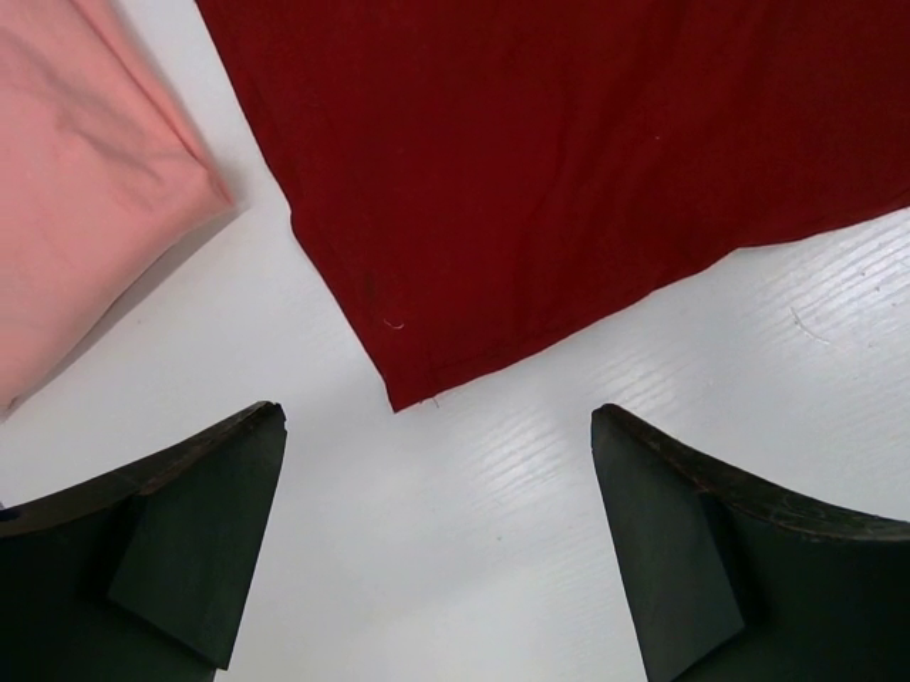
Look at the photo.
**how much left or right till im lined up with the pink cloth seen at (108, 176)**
left 15 cm

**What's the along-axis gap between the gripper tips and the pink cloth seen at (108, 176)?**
about 13 cm

